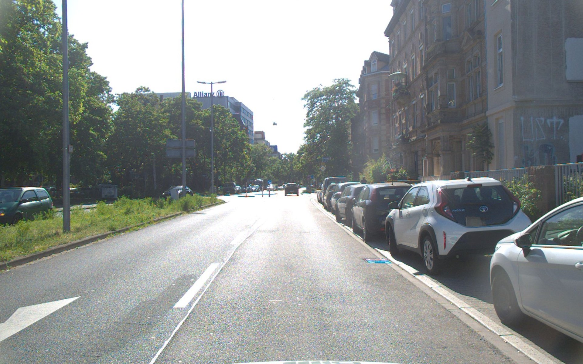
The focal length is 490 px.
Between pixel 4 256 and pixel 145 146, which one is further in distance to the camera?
pixel 145 146

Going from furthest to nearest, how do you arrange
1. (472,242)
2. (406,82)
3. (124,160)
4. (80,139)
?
(124,160) → (80,139) → (406,82) → (472,242)

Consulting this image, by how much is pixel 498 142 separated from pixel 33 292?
67.7 ft

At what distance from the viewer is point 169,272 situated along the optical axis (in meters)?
8.44

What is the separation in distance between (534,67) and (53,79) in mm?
33989

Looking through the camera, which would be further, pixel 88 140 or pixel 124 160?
pixel 124 160

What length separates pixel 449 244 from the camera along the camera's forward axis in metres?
7.94

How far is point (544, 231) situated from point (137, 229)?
43.1 feet

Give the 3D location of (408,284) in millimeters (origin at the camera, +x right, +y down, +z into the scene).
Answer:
(1775, 1588, 7756)

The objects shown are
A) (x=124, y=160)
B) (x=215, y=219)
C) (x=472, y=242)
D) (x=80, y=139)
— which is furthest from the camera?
(x=124, y=160)

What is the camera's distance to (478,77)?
2568 centimetres

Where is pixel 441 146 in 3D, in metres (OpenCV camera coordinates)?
(8.29, -1.78, 27.89)

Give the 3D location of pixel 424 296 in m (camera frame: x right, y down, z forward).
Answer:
(1.81, 1.59, 6.92)

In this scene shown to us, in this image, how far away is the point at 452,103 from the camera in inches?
1115

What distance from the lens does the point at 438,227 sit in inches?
313

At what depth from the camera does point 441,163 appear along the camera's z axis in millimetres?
27957

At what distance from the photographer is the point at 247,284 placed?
7.42 metres

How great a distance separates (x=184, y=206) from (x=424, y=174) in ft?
59.1

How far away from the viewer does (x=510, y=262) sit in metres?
5.26

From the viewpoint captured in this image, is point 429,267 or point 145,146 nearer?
point 429,267

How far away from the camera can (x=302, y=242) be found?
41.6 ft

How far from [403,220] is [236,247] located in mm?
4152

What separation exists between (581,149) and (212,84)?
86.5 feet
